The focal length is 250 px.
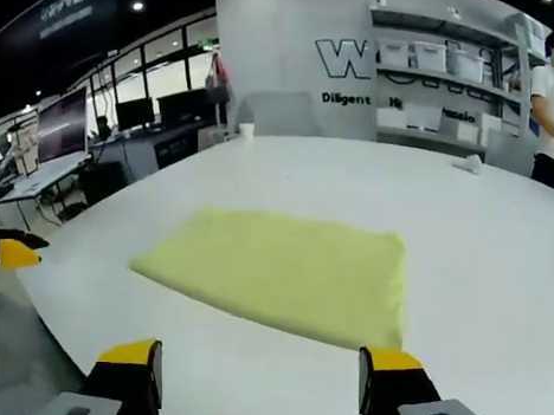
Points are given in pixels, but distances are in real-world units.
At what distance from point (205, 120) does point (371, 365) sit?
284.4cm

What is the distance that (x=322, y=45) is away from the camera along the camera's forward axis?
2289 mm

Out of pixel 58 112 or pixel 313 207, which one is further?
pixel 58 112

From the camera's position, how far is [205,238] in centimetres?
38.1

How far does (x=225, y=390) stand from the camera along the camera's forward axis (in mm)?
166

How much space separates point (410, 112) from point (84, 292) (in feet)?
8.15

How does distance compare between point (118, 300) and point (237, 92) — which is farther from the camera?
point (237, 92)

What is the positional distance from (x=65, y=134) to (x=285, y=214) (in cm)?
75.9

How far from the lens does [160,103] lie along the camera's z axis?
140.21 inches

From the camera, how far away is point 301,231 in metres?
0.39

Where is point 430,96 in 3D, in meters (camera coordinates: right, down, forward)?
(1.623, -1.202, 2.091)

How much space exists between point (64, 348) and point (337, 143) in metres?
1.07

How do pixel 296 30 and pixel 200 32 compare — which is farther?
pixel 200 32

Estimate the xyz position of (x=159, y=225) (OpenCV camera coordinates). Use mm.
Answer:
(-224, 31, 441)

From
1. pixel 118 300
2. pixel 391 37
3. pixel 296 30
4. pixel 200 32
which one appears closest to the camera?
pixel 118 300

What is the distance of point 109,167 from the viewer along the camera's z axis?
2.21 meters

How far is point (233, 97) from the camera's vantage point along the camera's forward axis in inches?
104.82

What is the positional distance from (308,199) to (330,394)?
0.38 meters

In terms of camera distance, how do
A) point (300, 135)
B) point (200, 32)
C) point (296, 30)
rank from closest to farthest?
point (300, 135), point (296, 30), point (200, 32)

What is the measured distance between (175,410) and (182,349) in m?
0.07

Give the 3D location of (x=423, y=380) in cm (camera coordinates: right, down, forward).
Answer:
(5.3, 5.8, 6.1)

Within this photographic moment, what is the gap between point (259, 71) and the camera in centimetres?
250.5

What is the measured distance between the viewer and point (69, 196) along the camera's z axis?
9.886 feet
